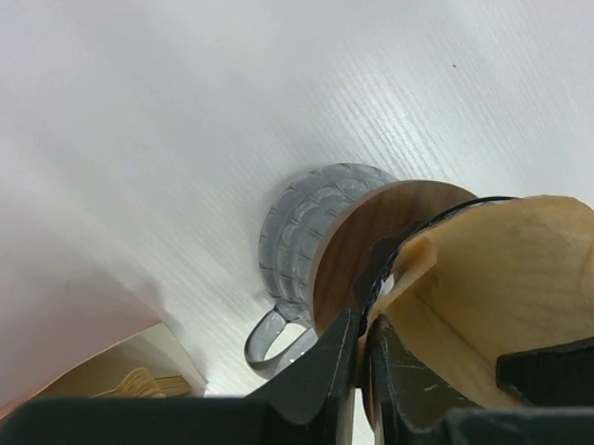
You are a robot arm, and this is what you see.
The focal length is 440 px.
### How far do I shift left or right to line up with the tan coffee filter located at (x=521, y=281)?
Right: 0.060 m.

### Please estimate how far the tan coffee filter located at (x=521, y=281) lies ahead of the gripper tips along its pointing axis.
0.021 m.

